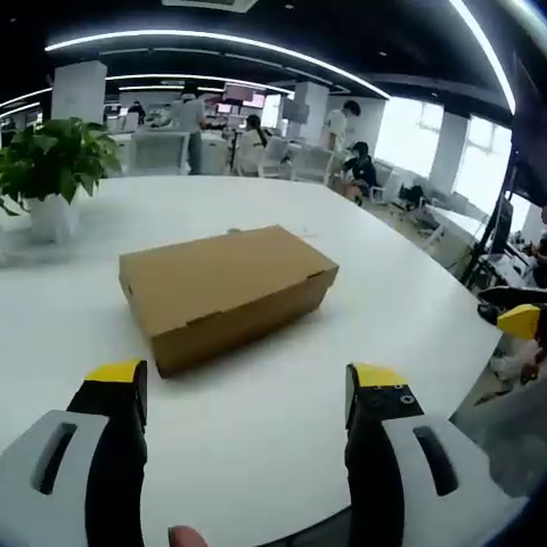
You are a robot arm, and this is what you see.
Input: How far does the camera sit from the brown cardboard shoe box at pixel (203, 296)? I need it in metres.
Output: Somewhere near 0.270 metres.
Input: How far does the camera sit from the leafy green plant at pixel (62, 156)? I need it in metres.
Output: Somewhere near 0.369 metres.
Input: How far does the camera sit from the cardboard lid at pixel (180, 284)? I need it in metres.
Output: Somewhere near 0.282 metres.
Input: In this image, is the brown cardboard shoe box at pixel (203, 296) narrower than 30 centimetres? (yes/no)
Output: yes
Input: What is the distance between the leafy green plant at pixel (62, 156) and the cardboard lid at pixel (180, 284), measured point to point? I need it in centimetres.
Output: Around 40.6 centimetres.
